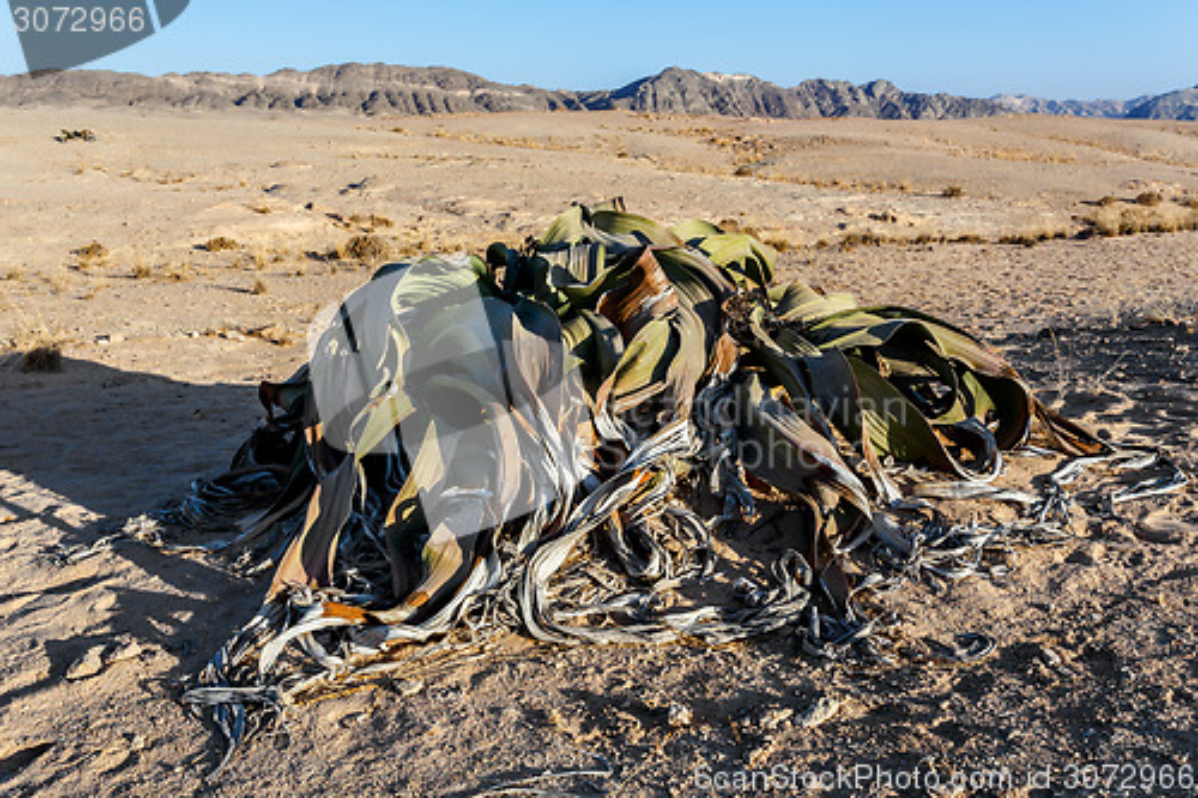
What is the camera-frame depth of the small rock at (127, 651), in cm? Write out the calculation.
Edges: (105, 659), (144, 648)
True size across the view ≈ 11.3 cm
Apparent size = √((144 - 105)² + (659 - 648)²) = 41 px
Focal length ≈ 900 px
Distance = focal length · true size / apparent size = 900 · 11.3 / 41 = 248.0 cm
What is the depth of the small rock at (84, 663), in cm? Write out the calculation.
Edges: (65, 678), (103, 646)
True size across the view ≈ 13.9 cm
Apparent size = √((103 - 65)² + (678 - 646)²) = 50 px
Distance = focal length · true size / apparent size = 900 · 13.9 / 50 = 250.2 cm
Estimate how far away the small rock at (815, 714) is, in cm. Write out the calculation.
Edges: (801, 727), (836, 699)
True size across the view ≈ 10.8 cm
Apparent size = √((836 - 801)² + (727 - 699)²) = 45 px
Distance = focal length · true size / apparent size = 900 · 10.8 / 45 = 216.0 cm
